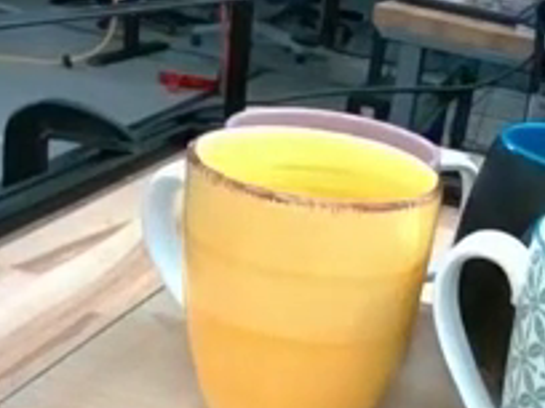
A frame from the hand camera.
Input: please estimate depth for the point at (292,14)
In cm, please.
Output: 504.2cm from the camera.
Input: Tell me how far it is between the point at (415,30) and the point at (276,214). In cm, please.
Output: Roughly 186.7cm in a straight line.
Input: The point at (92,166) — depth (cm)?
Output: 69.4cm or so.
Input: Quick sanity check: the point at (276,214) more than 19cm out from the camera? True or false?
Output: True
